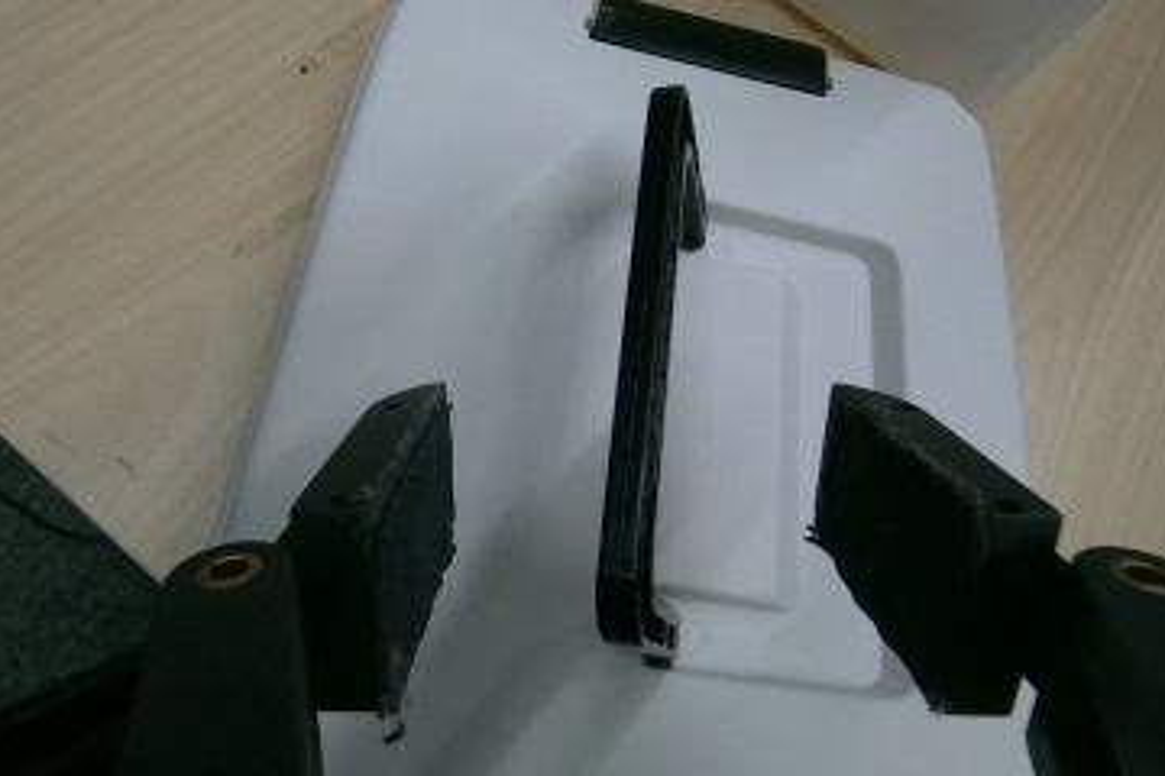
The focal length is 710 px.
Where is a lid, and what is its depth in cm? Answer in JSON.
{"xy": [522, 244], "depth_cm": 16.9}
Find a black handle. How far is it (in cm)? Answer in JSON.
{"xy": [645, 354], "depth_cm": 11.4}
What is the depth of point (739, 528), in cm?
15.4
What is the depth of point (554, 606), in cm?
14.0
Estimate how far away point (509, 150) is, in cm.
17.7
